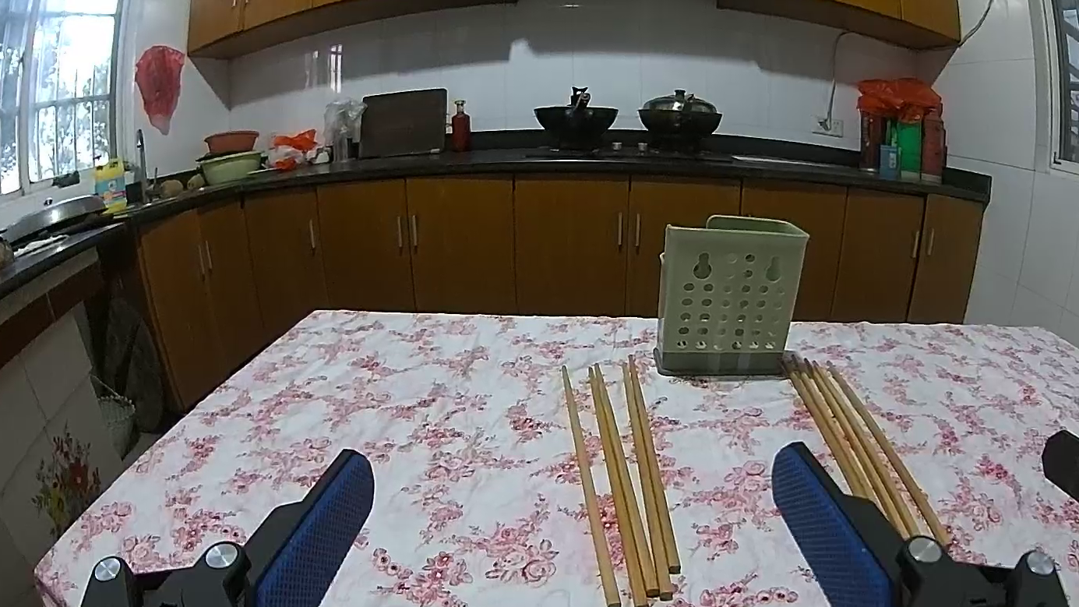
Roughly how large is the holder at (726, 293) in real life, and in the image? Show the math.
Real span ≈ 15.8 cm
Edge pixels: (726, 375), (737, 215)
Span in the image = √((737 − 726)² + (375 − 215)²) = 160 px
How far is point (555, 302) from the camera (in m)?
1.68
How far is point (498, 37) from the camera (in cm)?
186.3
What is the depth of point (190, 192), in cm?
146.1
